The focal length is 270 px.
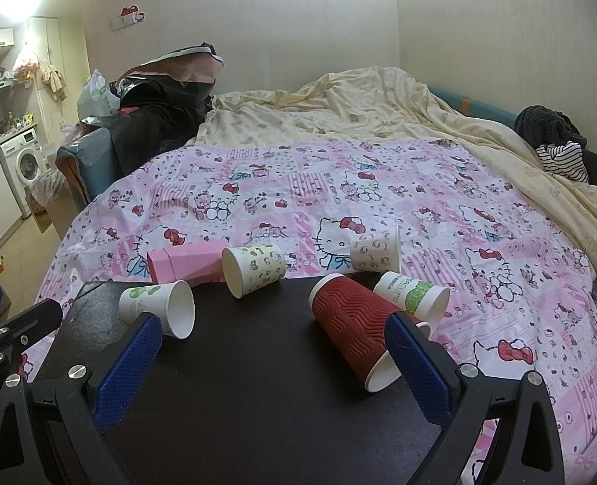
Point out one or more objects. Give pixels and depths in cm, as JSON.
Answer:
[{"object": "red ribbed cup", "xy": [352, 332], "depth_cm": 24.5}]

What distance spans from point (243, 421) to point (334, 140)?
887 millimetres

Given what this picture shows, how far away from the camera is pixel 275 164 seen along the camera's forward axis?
720 mm

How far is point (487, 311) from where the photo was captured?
303mm

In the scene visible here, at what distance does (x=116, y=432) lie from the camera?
0.585ft

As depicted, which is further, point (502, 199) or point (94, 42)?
point (94, 42)

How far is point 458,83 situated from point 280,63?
1.031 metres

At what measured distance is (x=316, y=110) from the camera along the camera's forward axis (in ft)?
4.153

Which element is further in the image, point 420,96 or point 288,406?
point 420,96

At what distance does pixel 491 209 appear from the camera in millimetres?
516

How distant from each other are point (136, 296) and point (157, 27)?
66.80 inches

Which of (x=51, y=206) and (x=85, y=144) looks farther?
(x=51, y=206)

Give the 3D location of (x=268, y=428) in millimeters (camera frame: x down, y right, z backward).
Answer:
(178, -24, -214)

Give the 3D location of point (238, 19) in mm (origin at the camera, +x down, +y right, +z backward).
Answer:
(-1323, -318, -1175)

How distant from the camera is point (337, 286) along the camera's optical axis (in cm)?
29.1

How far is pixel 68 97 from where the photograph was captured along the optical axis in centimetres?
192.6

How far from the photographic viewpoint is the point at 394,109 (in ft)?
3.937

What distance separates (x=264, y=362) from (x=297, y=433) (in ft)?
0.299
